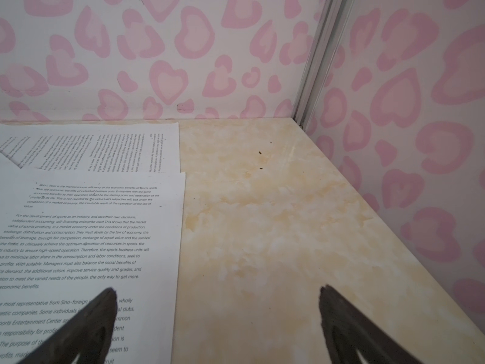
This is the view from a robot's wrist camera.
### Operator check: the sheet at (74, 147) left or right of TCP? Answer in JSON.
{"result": "left"}

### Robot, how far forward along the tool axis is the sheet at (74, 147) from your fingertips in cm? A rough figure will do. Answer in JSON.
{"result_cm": 25}

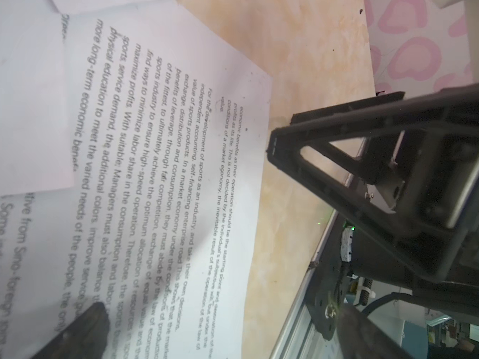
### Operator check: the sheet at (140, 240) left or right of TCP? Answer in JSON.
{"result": "left"}

